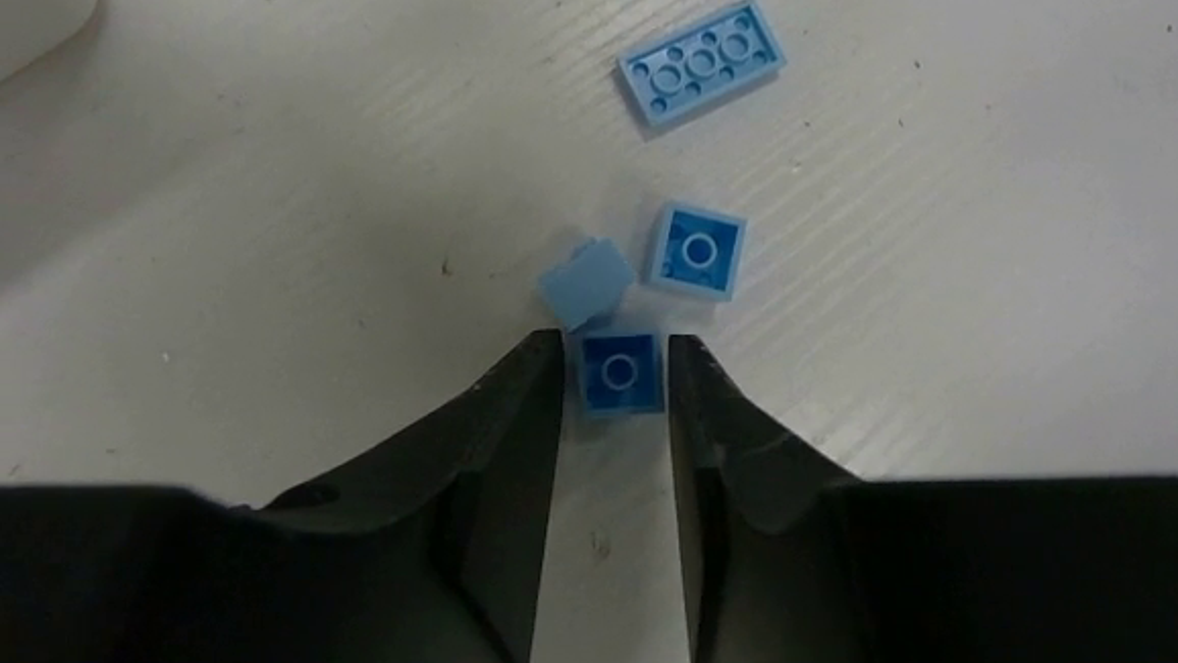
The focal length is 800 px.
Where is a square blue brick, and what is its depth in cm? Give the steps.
Location: (618, 360)
Endpoints: (621, 331), (621, 413)
Apparent size = 413 − 331 = 82 px
Real size ≈ 1.5 cm
Distance = focal length × real size / apparent size = 800 × 1.5 / 82 = 14.6 cm
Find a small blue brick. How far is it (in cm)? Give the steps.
Location: (677, 74)
Endpoints: (633, 94), (770, 33)
Apparent size = √((770 − 633)² + (94 − 33)²) = 150 px
Real size ≈ 3.1 cm
Distance = focal length × real size / apparent size = 800 × 3.1 / 150 = 16.5 cm
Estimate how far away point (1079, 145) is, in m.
0.178
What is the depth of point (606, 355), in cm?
15.0
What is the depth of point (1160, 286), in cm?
17.8
